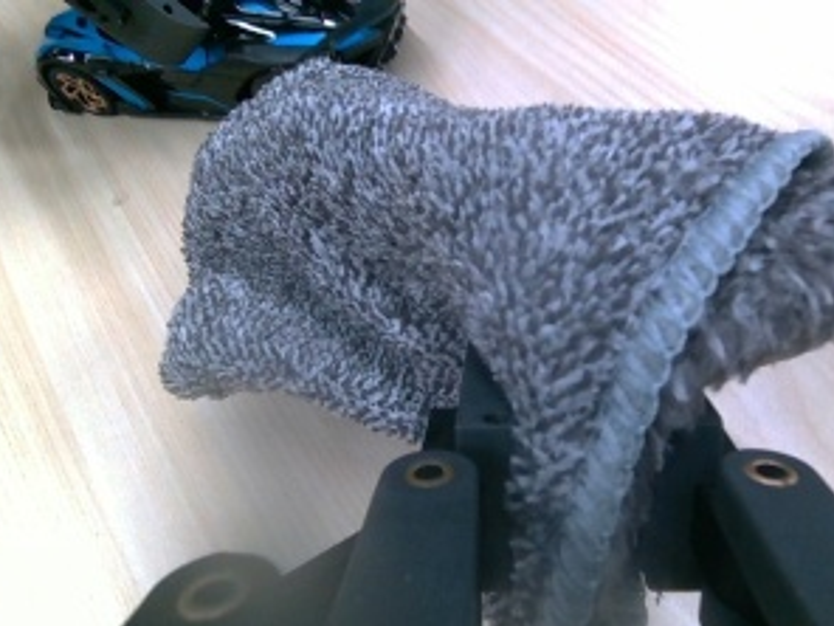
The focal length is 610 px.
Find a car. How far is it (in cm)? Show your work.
Position in the image: (193, 49)
Edge pixels: (38, 59), (393, 59)
Apparent size = 393 - 38 = 355 px
Actual size ≈ 12.3 cm
Distance from the camera = focal length × actual size / apparent size = 610 × 12.3 / 355 = 21.1 cm
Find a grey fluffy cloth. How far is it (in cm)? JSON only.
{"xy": [477, 241], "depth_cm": 8.6}
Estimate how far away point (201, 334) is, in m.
0.125
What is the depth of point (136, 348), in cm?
18.1
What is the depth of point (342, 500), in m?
0.152
